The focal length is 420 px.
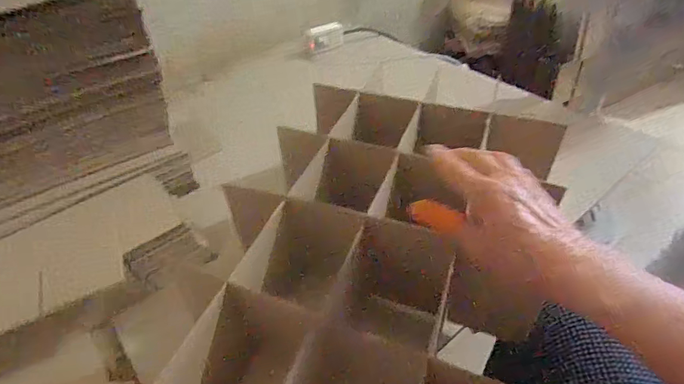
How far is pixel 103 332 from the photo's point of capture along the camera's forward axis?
50.5cm

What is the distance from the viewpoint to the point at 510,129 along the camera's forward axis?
0.54 metres

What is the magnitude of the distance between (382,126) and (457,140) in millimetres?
104

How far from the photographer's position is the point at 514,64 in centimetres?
135.8

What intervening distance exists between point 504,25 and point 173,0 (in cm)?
100.0

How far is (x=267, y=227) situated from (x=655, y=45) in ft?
6.25

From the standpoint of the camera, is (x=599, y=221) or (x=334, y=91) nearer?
(x=334, y=91)

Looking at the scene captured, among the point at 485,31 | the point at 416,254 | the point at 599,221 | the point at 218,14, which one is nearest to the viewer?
the point at 416,254

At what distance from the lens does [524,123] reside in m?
0.53

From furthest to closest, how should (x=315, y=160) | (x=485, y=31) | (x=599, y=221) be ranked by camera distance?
1. (x=485, y=31)
2. (x=599, y=221)
3. (x=315, y=160)

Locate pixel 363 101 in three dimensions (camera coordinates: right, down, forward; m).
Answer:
(0.031, -0.131, 0.605)

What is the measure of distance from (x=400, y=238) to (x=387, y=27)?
990 mm

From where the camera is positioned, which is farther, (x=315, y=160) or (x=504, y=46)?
(x=504, y=46)

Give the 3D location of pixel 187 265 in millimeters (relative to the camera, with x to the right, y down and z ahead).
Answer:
(-208, 99, 553)

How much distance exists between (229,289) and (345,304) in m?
0.11

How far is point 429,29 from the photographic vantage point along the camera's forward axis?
4.554ft

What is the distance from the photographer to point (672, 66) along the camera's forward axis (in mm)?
1665

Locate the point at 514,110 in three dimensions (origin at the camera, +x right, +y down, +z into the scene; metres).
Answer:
(0.349, -0.166, 0.859)

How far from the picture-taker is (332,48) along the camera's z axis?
1.00 metres

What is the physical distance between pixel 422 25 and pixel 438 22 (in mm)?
71

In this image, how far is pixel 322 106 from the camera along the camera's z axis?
640mm

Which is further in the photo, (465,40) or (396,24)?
(465,40)

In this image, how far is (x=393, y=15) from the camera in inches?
49.06
